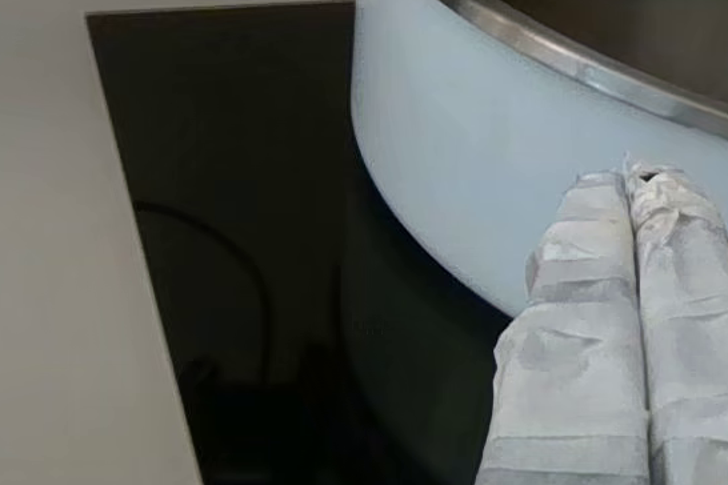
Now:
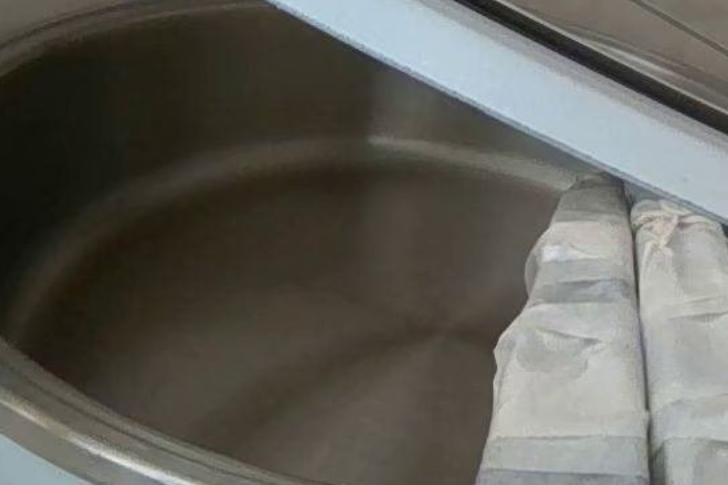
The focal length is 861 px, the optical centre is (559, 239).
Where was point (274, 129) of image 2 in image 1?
out of view
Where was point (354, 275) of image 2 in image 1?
[640, 55]
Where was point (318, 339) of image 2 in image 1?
hidden
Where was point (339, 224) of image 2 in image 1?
[628, 14]
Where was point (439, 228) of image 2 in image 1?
[709, 25]
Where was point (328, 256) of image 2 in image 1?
[620, 38]
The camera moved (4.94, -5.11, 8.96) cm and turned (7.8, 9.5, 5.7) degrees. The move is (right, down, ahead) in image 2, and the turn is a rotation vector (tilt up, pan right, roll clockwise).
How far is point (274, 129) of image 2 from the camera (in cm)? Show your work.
Same point in image 1: out of view, so can't triangulate
Depth ~ 39.6 cm
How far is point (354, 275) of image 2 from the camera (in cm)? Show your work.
Same point in image 1: (640, 55)
Lens distortion: small
Corrected for the turn = (640, 55) rotated by (-7.8, -9.5, -5.7) degrees = (484, 175)
Parallax in x = 484 - 354 = 130 px
Pixels from centre = 484 - 559 = -75 px
Depth = (focal length * move right - pixels from centre * move ahead) / parallax = (861 * 4.94 - (-75) * 8.96) / 130 = (4253.34 - (-672)) / 130 = 4925.34 / 130 = 37.9 cm
